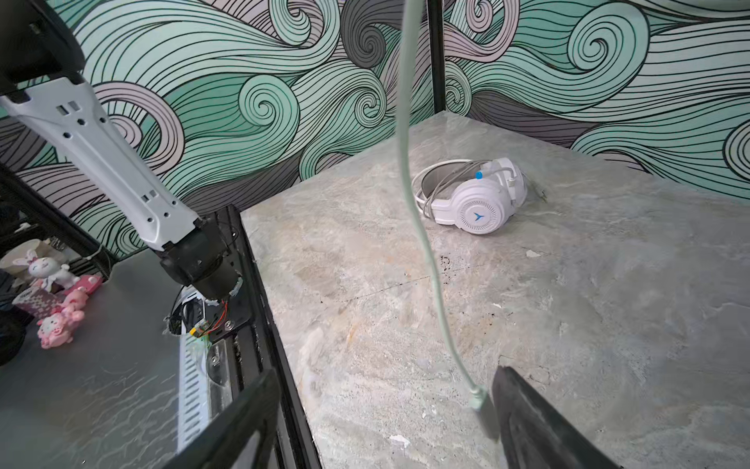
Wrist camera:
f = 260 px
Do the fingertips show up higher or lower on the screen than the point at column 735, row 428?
higher
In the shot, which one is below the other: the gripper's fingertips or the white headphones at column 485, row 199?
the gripper's fingertips
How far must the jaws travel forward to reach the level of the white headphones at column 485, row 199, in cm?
33.3cm
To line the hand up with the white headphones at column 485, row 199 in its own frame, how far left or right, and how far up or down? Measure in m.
right 0.164m, down 0.060m
